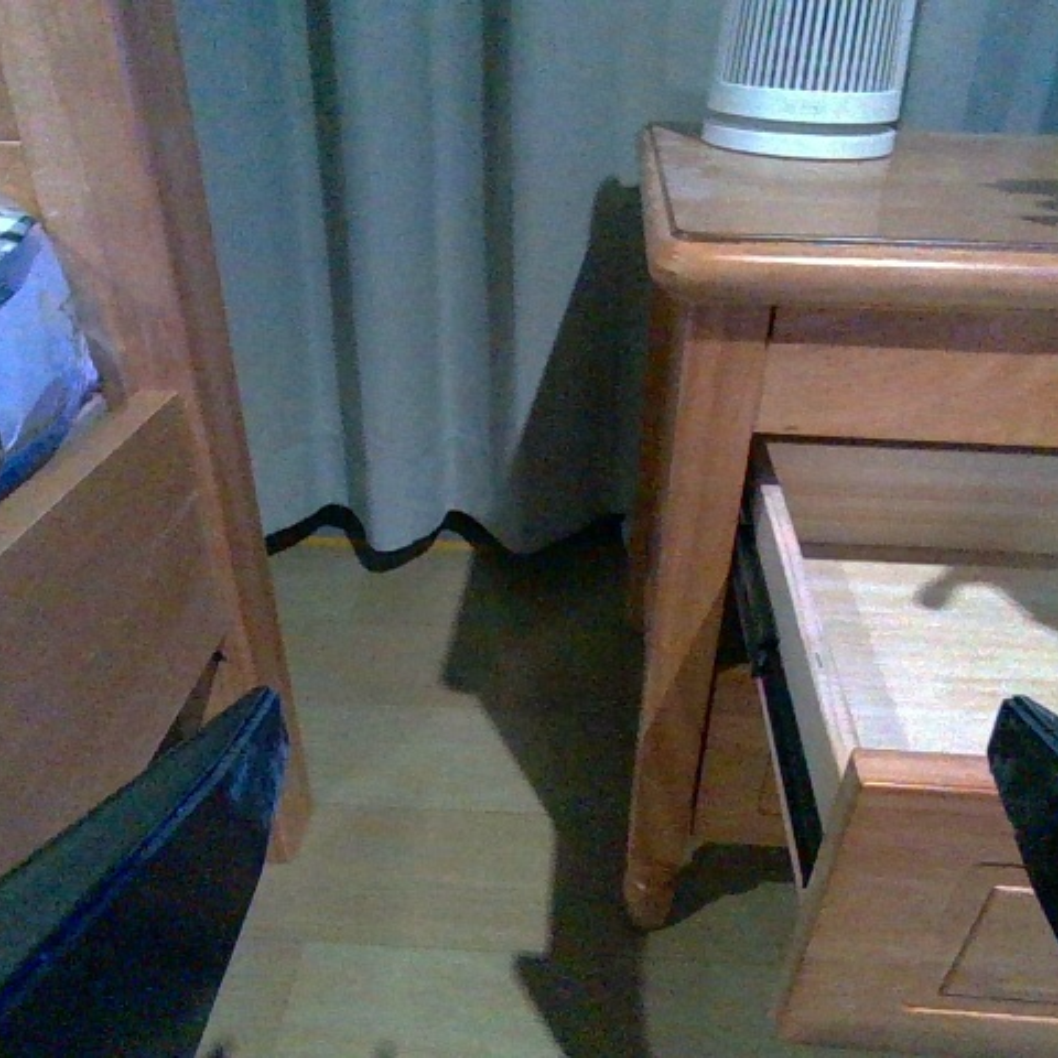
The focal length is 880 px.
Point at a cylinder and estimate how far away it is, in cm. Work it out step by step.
Location: (810, 67)
Endpoints: (713, 80), (904, 80)
Size in pixels = 904 - 713 = 191 px
Real size: about 12.1 cm
Distance from the camera = focal length * real size / size in pixels = 880 * 12.1 / 191 = 55.7 cm
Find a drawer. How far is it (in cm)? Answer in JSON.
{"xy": [821, 706], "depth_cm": 26.8}
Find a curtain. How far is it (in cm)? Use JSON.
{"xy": [404, 265], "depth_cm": 82.9}
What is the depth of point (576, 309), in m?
0.848
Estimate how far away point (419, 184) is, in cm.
80.0
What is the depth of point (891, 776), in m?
0.233
